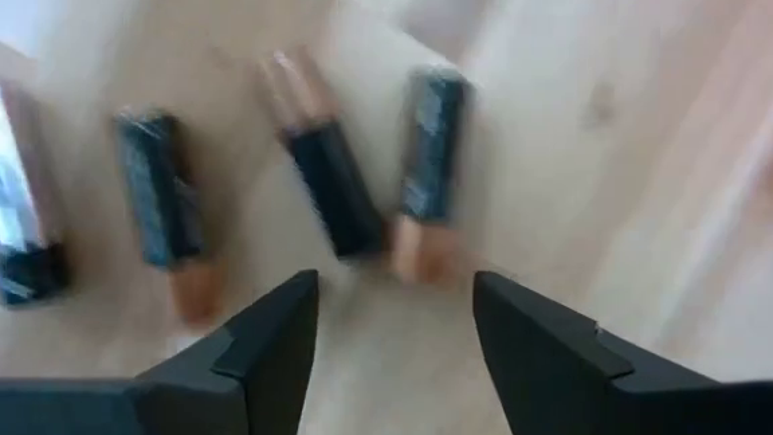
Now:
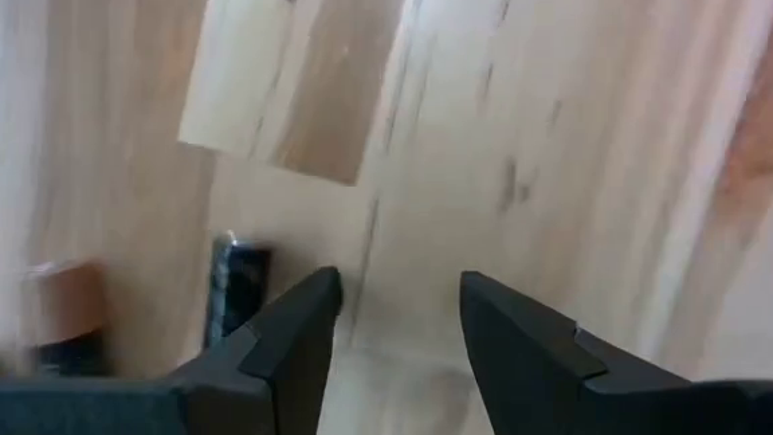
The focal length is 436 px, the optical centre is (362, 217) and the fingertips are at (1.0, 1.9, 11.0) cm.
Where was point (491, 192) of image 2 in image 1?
[583, 107]
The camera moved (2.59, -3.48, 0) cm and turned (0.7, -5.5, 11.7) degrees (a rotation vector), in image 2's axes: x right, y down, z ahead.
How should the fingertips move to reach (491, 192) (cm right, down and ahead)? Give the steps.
Match in image 1: (583, 107)
Lens distortion: small
Corrected for the turn = (583, 107) rotated by (-0.7, 5.5, -11.7) degrees = (609, 58)
Parallax in y = 58 - 192 = -134 px
Pixels from centre = 58 - 217 = -159 px
Depth = (focal length × move down - pixels from centre × move ahead) / parallax = (436 × (-3.48) - (-159) × 0) / (-134) = (-1517.28 - 0) / (-134) = -1517.28 / (-134) = 11.3 cm
Right of the camera = (x - centre x) × depth / focal length = (491 - 362) × 11.3 / 436 = 3.3 cm
Down from the camera = (y - centre y) × depth / focal length = (192 - 217) × 11.3 / 436 = -0.6 cm
From the fingertips = (right, down, depth) - fingertips = (3.3, -0.6, 11.3) - (1.0, 1.9, 11.0) = (2.3, -2.5, 0.3) cm
Is that point where the fingertips would close? no
